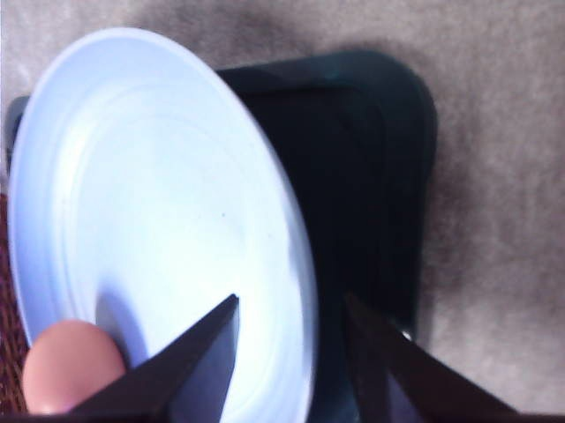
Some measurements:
Measured in 3D, the distance from pixel 251,152 to pixel 105,59 is 7.1 centimetres.
In camera coordinates, pixel 105,59 has a depth of 15.6 centimetres.
As the crow flies, pixel 228,111 to pixel 260,391 is 10.5 centimetres.
The depth of pixel 260,391 is 15.4 centimetres.
The distance of pixel 207,49 from pixel 412,73 is about 8.6 centimetres.
